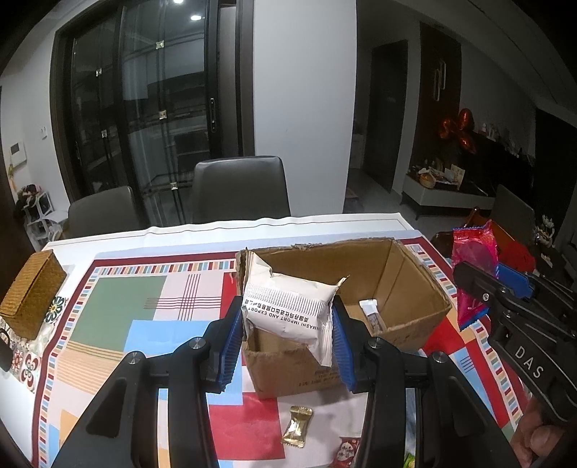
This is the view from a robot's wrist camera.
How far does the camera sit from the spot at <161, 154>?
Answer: 4.1 ft
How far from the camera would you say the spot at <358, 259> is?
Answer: 1.0 ft
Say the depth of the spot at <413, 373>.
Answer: 0.2 ft
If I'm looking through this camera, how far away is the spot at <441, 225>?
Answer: 6.8 ft
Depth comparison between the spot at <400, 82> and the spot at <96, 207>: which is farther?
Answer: the spot at <400, 82>
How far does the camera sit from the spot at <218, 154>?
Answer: 4.3 ft
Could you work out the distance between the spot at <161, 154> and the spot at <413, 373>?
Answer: 5.3 ft
